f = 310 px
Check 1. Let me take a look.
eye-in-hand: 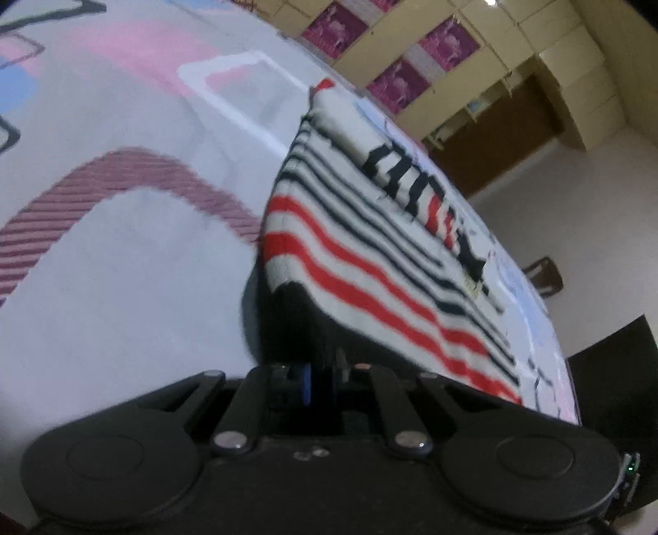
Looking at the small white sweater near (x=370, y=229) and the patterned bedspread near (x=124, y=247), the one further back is the small white sweater.
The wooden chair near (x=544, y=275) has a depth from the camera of 218 cm.
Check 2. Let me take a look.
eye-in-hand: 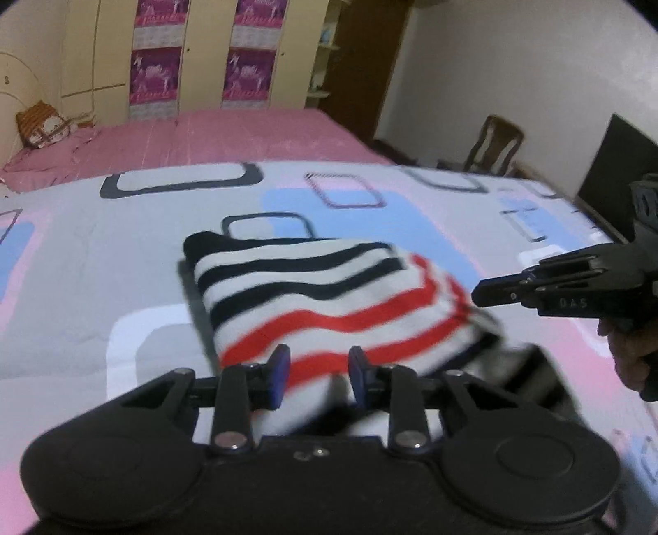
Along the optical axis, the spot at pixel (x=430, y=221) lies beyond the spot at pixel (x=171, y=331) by 24 cm.
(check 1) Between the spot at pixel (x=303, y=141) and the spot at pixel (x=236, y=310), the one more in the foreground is the spot at pixel (x=236, y=310).
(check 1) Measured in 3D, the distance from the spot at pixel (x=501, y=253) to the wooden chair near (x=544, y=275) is 200 cm.
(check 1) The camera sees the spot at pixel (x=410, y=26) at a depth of 179 cm.
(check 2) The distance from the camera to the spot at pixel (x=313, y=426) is 14 cm.
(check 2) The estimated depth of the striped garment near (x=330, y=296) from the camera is 23 cm.
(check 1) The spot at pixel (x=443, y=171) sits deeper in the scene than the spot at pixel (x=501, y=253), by 242 cm.
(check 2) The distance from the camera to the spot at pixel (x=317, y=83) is 259 cm.
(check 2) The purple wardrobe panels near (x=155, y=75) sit 162 cm from the camera.
